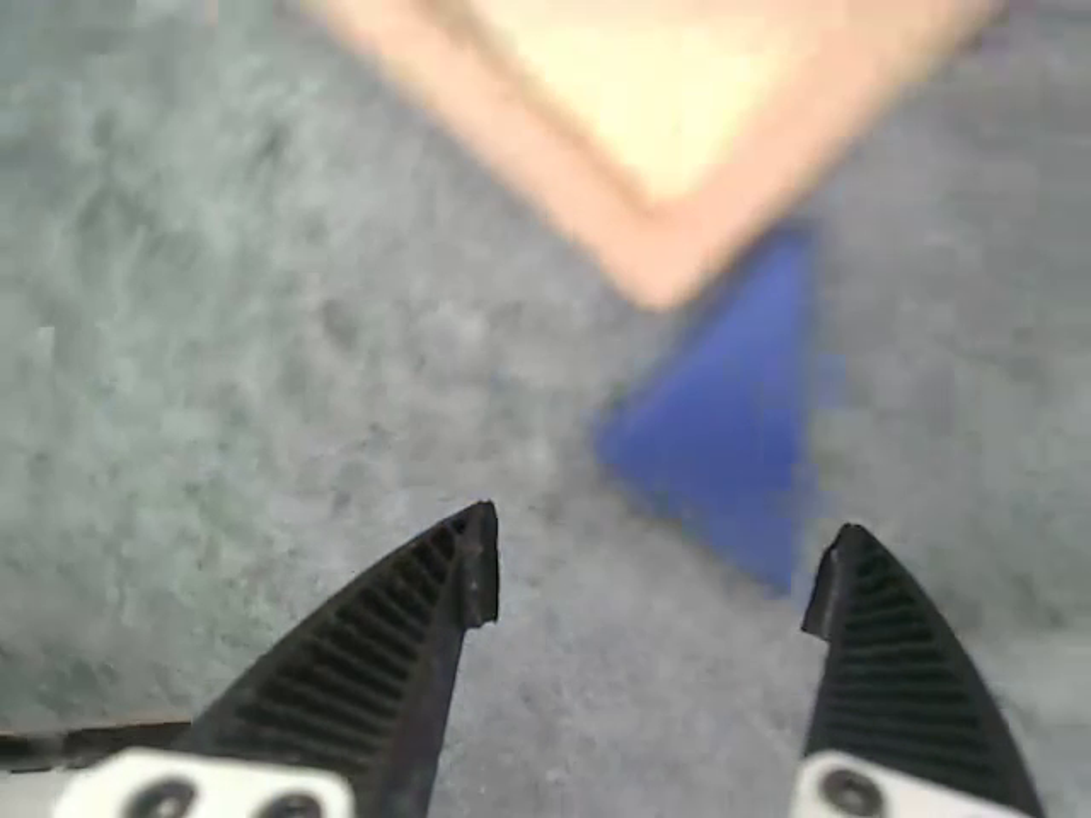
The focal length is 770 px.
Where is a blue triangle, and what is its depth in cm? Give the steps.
Pixel: (706, 442)
Edges: (623, 405), (806, 410)
Apparent size = √((806 - 623)² + (410 - 405)²) = 183 px
Actual size ≈ 3.1 cm
Depth = focal length × actual size / apparent size = 770 × 3.1 / 183 = 13.0 cm
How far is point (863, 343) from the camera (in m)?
0.13
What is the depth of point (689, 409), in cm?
13.2
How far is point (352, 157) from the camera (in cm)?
12.0
